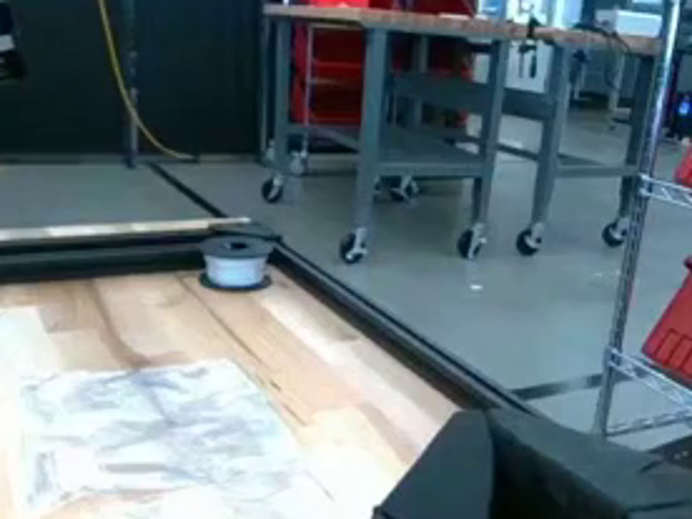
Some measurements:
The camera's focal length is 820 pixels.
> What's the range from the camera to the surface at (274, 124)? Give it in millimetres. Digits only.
3519
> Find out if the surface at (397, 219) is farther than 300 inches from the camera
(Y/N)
N.
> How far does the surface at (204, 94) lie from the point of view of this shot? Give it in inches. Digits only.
147.0
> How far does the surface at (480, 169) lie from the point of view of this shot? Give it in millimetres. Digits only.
3108
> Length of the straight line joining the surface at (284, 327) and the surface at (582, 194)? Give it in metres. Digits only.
4.479
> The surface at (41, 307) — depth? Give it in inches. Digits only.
26.1
